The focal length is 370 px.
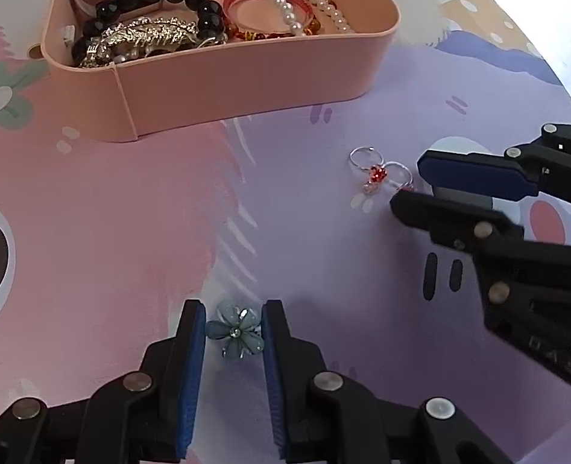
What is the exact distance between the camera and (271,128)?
0.179m

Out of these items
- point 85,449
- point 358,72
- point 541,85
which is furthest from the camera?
point 541,85

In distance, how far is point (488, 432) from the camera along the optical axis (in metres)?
0.138

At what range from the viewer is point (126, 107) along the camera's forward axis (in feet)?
0.472

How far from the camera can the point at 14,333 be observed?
12.4 centimetres

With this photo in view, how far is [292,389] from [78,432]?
5.0 cm

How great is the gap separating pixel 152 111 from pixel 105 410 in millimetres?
130

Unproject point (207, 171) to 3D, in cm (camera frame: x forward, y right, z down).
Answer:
(16.5, -3.6, -2.8)

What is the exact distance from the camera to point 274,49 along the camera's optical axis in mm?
142

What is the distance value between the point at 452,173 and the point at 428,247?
0.036 metres

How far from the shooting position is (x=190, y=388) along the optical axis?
0.083 m

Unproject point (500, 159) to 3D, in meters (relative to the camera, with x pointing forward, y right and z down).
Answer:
(0.142, 0.096, -0.030)

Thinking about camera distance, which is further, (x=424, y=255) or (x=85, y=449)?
(x=424, y=255)

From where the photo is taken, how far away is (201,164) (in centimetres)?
16.6

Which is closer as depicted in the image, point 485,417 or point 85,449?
point 85,449

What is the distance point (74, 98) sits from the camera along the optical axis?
0.447ft

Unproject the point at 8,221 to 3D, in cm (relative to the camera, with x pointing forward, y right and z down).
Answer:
(14.1, -13.1, -0.3)

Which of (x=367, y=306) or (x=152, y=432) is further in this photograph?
(x=367, y=306)

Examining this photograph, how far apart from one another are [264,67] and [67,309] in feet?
0.443

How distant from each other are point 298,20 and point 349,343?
0.189 metres

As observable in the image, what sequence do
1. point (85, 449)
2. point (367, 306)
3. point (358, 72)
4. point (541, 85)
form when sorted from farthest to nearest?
point (541, 85) → point (358, 72) → point (367, 306) → point (85, 449)

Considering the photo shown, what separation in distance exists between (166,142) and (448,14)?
257 mm

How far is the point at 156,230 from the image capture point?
152 millimetres
